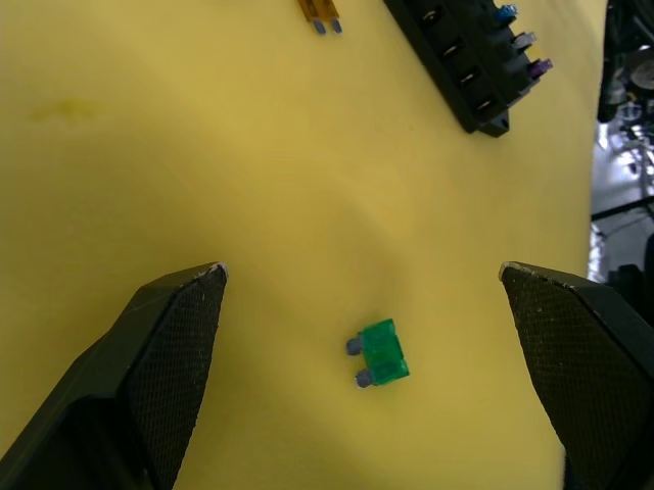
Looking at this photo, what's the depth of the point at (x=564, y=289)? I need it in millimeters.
It's roughly 76 millimeters from the lens.
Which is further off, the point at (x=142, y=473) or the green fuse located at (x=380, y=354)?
The green fuse located at (x=380, y=354) is further.
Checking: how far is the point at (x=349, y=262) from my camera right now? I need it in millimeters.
I'd estimate 134 millimeters.
